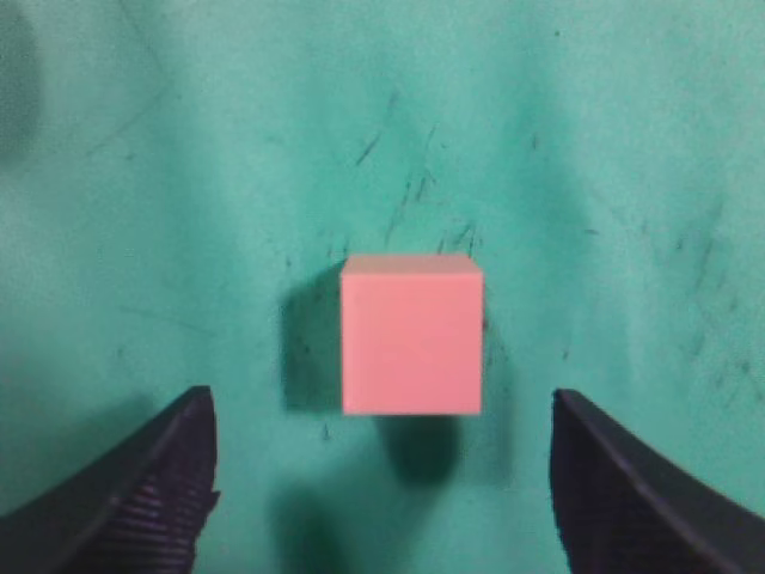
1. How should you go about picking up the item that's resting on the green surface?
Line up the fingers with two opposite flat sides, then close gently until the grip is firm.
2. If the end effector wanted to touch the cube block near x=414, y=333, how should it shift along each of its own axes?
Go 0.7 centimeters to the right, 0.9 centimeters up and 0.7 centimeters forward.
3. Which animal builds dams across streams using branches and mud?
The beaver
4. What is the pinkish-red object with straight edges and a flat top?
A cube-shaped block
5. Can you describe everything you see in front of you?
I'm looking at a green surface covered in dark scuffs and marks, with a pinkish-red block sitting on it. Soft shadows fall around the block and across the surface. Two dark gripper fingertips show at the lower left and lower right.
